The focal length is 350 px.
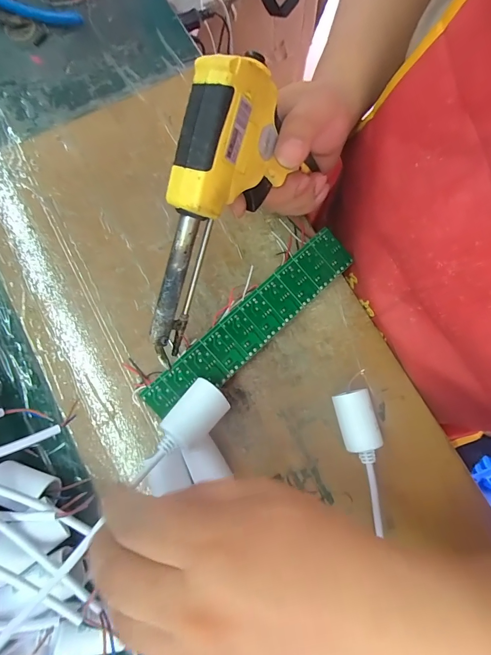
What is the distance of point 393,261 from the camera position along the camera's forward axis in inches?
9.77

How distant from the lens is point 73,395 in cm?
28.0

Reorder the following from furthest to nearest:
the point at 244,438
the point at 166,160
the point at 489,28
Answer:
the point at 166,160, the point at 244,438, the point at 489,28

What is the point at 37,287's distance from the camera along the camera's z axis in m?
0.291

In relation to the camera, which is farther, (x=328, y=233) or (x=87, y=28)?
(x=87, y=28)

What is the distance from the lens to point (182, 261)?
0.212 metres

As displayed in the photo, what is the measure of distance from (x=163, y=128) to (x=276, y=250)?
161mm

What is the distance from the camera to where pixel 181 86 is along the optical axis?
33.5 cm

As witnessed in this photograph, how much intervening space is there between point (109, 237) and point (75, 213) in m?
0.037

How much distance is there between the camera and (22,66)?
329 mm

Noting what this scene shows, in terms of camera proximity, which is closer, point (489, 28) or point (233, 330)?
point (489, 28)

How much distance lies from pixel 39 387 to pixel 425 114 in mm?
345

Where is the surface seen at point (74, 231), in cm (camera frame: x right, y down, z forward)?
(-15.0, -8.5, 30.3)

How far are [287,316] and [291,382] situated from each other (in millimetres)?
54

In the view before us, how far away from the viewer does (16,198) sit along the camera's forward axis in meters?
0.306

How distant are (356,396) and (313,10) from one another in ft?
3.190

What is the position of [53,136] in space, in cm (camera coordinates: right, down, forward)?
(-17.7, -17.6, 31.9)

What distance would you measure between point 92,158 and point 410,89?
0.876ft

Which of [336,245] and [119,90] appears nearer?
[336,245]

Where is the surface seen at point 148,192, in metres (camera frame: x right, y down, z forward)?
(-0.089, -0.123, 0.317)

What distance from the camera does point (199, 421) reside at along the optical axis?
0.775ft

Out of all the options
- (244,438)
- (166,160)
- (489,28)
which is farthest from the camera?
(166,160)

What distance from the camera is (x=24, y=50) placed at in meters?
0.338
